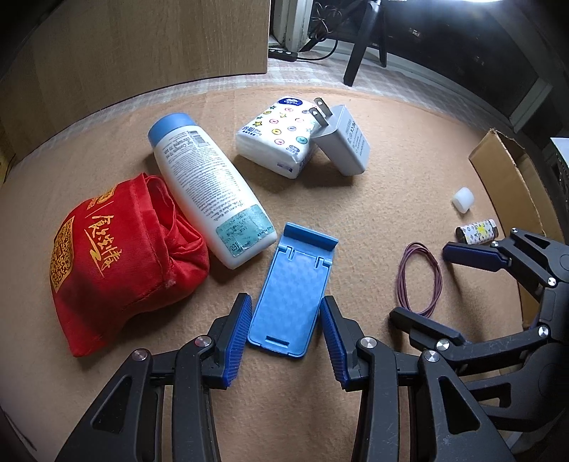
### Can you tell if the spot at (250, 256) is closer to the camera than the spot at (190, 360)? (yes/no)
No

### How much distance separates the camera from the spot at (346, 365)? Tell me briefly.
About 69 millimetres.

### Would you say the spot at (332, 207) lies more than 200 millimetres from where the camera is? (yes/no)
No

